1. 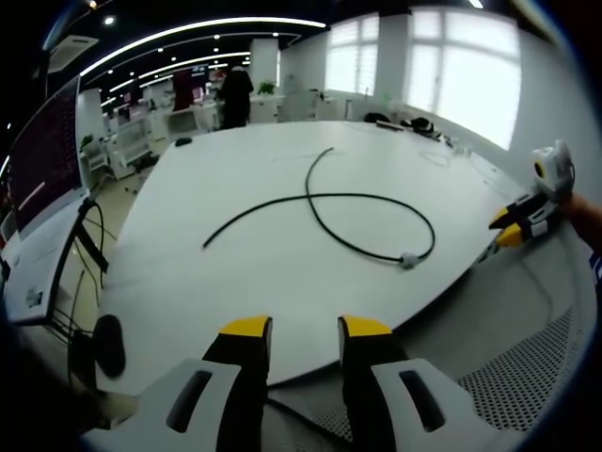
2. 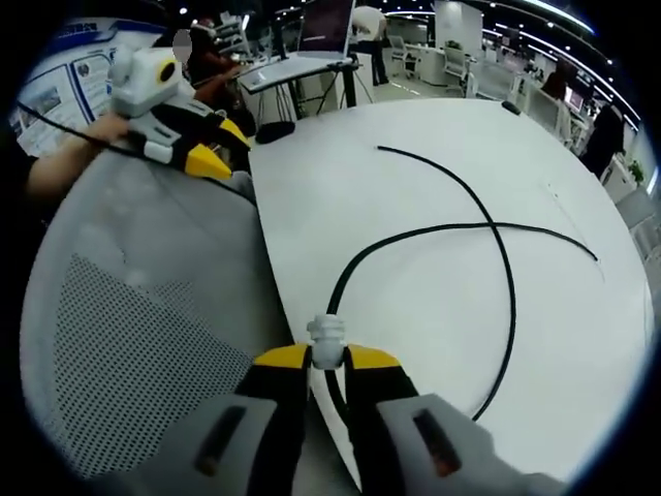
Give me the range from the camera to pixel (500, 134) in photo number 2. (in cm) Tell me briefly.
The camera is 41.1 cm from pixel (500, 134) in photo number 2.
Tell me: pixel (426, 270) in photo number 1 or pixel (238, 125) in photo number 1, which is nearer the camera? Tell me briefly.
That's pixel (426, 270) in photo number 1.
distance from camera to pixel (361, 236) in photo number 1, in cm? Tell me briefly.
About 35.5 cm.
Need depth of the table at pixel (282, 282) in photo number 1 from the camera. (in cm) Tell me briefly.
Around 27.6 cm.
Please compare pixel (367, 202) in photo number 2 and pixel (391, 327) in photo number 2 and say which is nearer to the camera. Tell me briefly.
That's pixel (391, 327) in photo number 2.
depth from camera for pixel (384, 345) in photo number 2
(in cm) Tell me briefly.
I'd say 20.1 cm.
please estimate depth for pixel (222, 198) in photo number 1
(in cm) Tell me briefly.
It's 43.8 cm away.
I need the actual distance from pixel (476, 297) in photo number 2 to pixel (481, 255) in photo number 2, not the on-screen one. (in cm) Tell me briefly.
Around 6.1 cm, point to point.
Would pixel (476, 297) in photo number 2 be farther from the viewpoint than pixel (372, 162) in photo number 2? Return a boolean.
false
